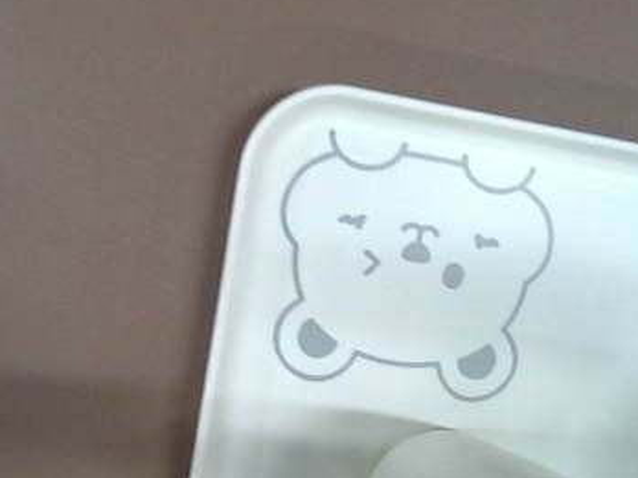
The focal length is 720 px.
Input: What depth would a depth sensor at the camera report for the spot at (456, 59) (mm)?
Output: 269 millimetres
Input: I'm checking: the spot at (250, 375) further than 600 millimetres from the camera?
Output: No
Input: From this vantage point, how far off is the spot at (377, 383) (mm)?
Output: 264 millimetres
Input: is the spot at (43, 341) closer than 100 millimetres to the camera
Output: No
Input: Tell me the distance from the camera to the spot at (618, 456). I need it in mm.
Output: 285 millimetres
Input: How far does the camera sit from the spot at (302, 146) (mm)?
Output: 254 millimetres
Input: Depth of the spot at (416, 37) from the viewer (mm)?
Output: 265 millimetres
